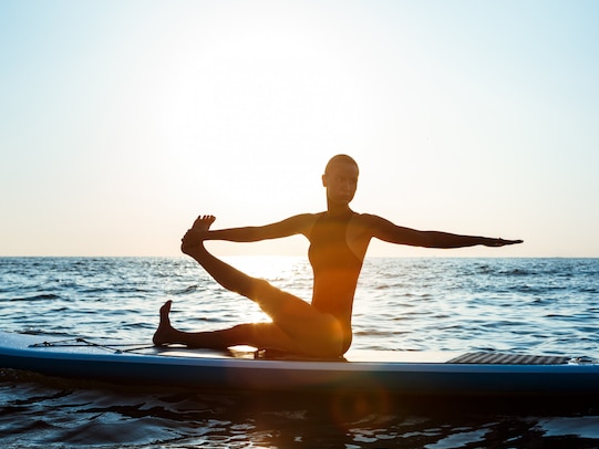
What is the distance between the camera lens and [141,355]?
583 cm

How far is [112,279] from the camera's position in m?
34.5

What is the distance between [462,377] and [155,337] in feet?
9.86

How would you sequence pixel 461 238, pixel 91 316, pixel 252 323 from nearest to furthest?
pixel 461 238
pixel 252 323
pixel 91 316

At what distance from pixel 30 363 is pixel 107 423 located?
1.73 meters

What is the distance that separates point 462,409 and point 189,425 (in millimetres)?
2143

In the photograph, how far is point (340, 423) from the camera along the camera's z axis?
480 centimetres

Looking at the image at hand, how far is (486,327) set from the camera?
11298mm

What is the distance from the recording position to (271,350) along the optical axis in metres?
5.95

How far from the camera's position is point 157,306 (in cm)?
1658

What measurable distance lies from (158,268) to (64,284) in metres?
42.4

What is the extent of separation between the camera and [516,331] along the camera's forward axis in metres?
10.8

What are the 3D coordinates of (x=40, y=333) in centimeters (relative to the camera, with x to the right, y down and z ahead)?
(-291, 122, 735)

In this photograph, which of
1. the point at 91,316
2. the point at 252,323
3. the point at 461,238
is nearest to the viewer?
the point at 461,238

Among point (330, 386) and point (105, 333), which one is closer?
point (330, 386)

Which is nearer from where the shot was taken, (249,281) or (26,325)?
(249,281)

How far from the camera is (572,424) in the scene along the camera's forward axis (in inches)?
188

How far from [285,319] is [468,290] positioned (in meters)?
20.5

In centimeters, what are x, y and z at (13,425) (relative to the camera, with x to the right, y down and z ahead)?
(-206, 145, 473)

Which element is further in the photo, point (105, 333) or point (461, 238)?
point (105, 333)

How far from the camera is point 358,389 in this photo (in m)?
5.23

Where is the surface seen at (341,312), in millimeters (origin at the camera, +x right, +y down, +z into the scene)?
(352, 737, 5434)

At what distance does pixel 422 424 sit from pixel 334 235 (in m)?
1.64
